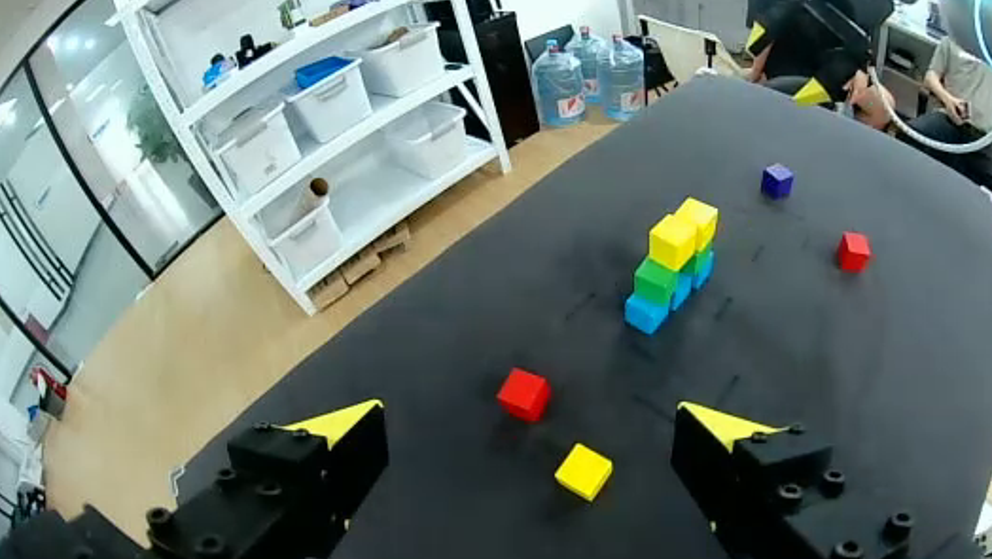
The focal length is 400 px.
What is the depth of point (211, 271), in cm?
188.1
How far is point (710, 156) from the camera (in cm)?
52.0
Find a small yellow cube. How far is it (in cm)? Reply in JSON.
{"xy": [582, 472], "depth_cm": 25.1}
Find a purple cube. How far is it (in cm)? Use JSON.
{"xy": [777, 179], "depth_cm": 41.7}
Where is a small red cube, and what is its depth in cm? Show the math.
Position in the image: (523, 395)
Endpoints: (502, 385), (545, 404)
Size in pixels = sqrt((545 - 502)**2 + (404 - 385)**2) = 47 px
Actual size ~ 3.9 cm
Depth = focal length * actual size / size in pixels = 400 * 3.9 / 47 = 33.2 cm
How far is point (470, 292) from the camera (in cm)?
43.0
